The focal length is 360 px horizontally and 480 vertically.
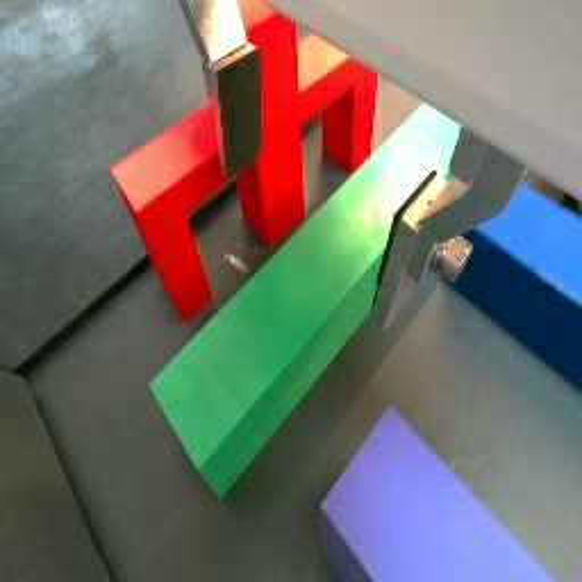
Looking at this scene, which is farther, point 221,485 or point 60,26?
point 60,26

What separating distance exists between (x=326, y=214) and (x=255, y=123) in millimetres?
51

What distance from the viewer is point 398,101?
0.284 meters

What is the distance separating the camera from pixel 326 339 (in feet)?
0.551

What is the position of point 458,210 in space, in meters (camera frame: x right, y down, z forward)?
(0.044, -0.016, 0.089)

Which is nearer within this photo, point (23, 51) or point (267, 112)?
point (267, 112)

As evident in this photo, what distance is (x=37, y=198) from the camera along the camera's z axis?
0.196m

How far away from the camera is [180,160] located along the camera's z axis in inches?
6.48

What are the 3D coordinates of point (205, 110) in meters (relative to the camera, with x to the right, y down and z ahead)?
(-0.040, -0.070, 0.181)

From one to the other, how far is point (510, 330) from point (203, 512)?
0.166 m

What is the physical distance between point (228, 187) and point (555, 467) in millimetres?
214

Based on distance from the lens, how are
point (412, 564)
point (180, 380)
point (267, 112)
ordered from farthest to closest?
point (267, 112), point (180, 380), point (412, 564)

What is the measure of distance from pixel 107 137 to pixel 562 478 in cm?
26.7

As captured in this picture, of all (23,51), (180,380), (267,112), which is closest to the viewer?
(180,380)

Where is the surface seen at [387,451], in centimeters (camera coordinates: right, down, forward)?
(2.9, 3.3, 9.9)

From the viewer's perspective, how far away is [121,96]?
0.215m

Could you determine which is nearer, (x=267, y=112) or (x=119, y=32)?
(x=267, y=112)

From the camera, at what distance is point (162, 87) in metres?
0.225

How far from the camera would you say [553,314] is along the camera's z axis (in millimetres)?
160

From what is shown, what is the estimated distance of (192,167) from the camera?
0.162 m

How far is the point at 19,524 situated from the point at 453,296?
0.216m

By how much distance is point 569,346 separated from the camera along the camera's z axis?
0.161m

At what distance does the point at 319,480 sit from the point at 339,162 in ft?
0.536
